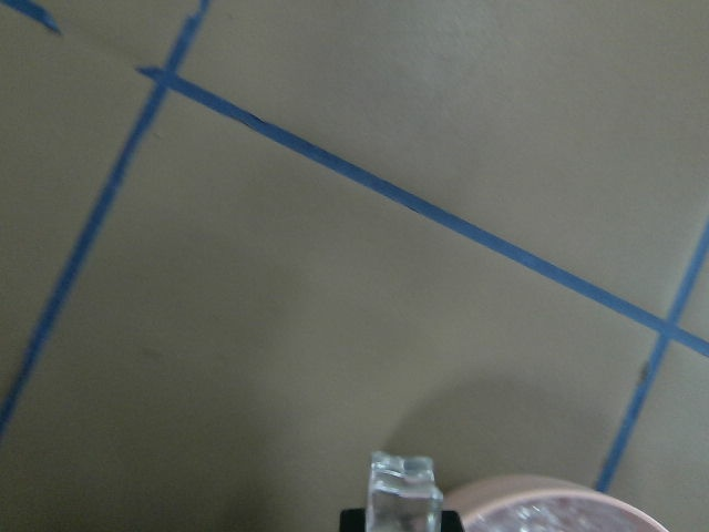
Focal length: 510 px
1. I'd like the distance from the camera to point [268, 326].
Close to 14.0 inches.
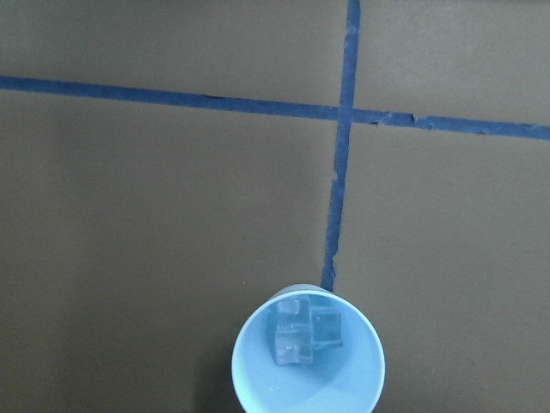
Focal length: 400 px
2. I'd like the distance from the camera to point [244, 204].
Close to 11.2 inches.
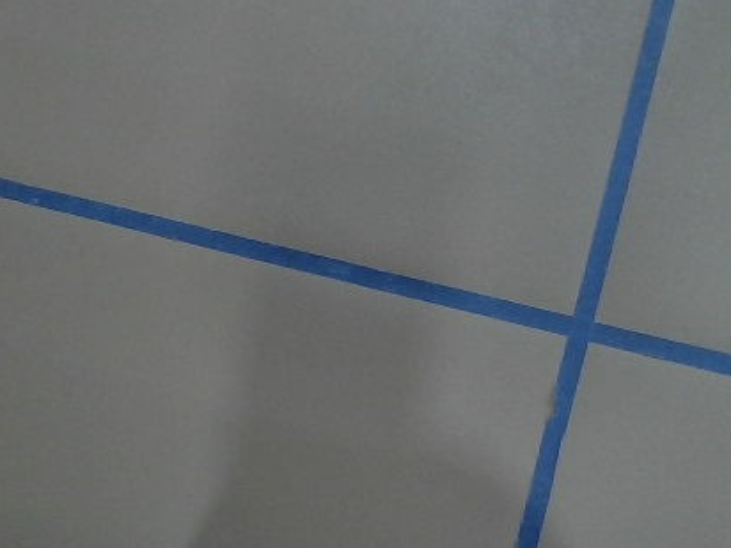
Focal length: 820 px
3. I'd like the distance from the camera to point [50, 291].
Close to 17.1 inches.
